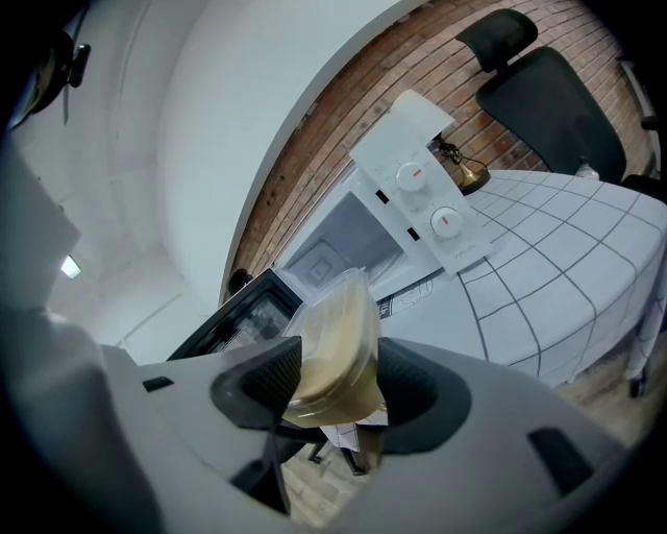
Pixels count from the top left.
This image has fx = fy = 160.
In this photo, of the point at [224, 257] and the point at [429, 178], the more distant one is the point at [224, 257].
From where the picture was taken, the point at [359, 225] is about fifty-five centimetres away.
The camera's distance to the point at [249, 285] is greater than its distance to the point at [435, 167] by twenty centimetres.
Taking depth into account, the point at [472, 193] and the point at [283, 247] are fifty-nine centimetres apart.
The 3D distance between the point at [429, 178] and the point at [249, 285] comes to forty-one centimetres.
